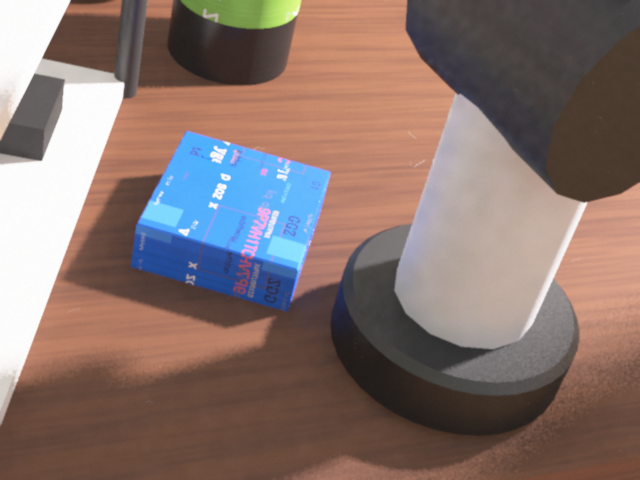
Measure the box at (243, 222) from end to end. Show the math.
Actual size: about 8.0 cm
Edges: (151, 196), (309, 242)
Size in pixels = sqrt((309 - 151)^2 + (242 - 196)^2) = 165 px
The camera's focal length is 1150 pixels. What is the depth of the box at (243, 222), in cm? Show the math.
Depth = focal length * actual size / size in pixels = 1150 * 8.0 / 165 = 55.8 cm
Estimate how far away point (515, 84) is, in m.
0.412
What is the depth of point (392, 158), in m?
0.671
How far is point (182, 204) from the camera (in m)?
0.556
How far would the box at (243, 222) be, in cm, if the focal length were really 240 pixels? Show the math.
Depth = focal length * actual size / size in pixels = 240 * 8.0 / 165 = 11.6 cm
